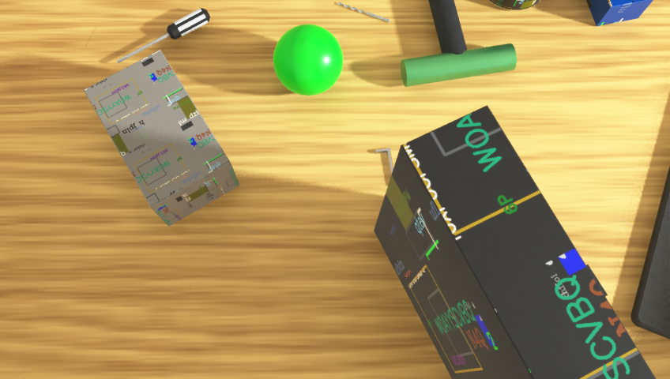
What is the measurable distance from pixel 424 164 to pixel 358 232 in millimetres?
221

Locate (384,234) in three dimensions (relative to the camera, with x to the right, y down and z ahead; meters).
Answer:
(0.043, 0.039, 0.553)

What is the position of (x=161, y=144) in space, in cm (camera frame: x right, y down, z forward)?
(-14.8, -3.8, 54.5)

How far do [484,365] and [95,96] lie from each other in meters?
0.390

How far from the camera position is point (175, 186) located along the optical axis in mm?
534

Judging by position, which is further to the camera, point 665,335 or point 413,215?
point 665,335

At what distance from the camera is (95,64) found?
640mm

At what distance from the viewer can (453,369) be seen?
52.9 cm

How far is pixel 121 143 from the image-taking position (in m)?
0.544

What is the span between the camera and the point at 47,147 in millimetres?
613

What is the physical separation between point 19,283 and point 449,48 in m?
0.457

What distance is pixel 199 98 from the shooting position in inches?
24.83

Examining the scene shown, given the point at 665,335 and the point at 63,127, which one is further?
the point at 63,127

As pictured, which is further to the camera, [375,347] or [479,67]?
[479,67]

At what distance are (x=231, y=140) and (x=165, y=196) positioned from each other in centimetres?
11.0

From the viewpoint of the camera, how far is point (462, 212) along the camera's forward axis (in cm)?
37.2

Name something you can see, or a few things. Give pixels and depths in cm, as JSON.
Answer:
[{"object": "hex key", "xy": [389, 157], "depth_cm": 61.2}, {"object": "hammer", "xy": [455, 53], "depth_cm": 62.2}]

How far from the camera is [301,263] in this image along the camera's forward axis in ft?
1.914
